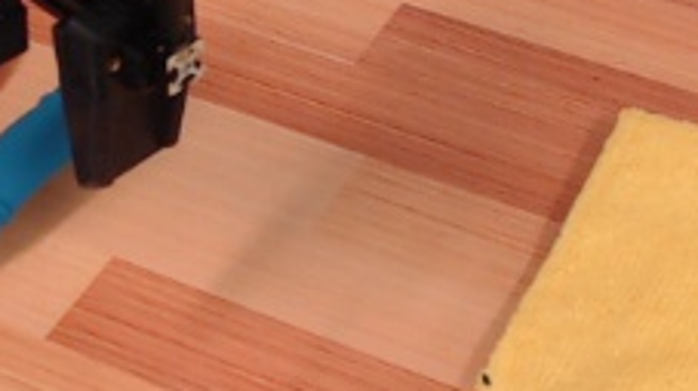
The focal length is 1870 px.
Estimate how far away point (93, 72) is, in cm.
39.1
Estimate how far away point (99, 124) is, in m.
0.40
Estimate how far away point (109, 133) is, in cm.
40.5
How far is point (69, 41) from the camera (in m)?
0.39
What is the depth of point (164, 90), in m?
0.42
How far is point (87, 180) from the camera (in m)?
0.42
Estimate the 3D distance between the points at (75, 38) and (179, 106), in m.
0.04
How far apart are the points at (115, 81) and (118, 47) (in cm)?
0.8
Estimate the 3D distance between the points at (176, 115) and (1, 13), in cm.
6.0
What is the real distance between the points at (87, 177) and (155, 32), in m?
0.05
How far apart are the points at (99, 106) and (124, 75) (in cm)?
0.9
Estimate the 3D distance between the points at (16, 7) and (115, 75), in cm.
7.5
